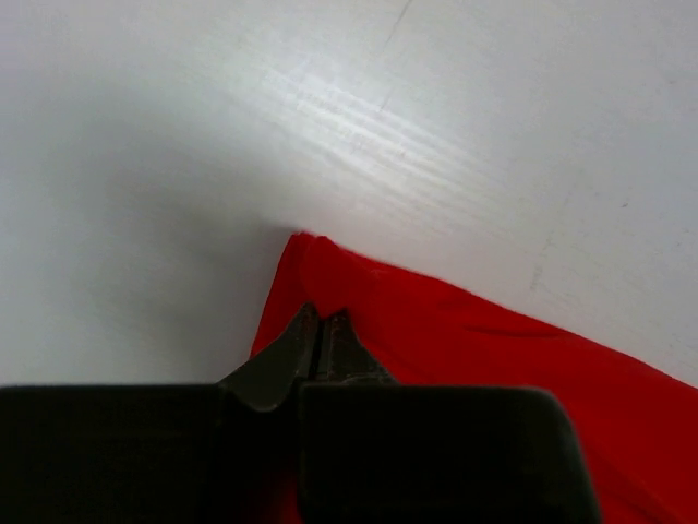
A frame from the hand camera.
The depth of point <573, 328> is 9.2 inches.
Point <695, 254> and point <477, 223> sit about 5.2 inches from each other.
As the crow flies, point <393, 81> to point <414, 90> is 0.4 inches.
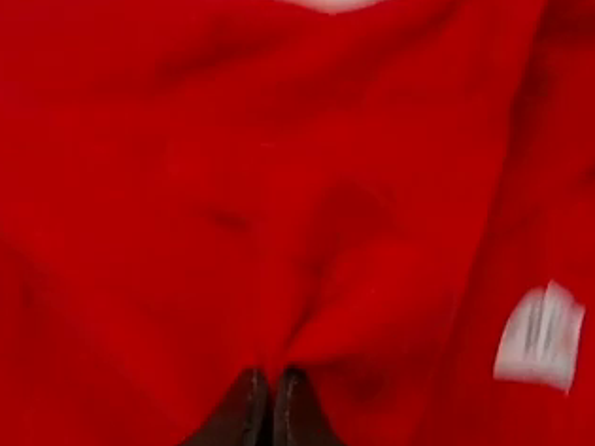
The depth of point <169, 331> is 10.3 inches.
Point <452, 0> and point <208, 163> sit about 4.0 inches from each other.
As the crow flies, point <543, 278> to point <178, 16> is 6.4 inches.
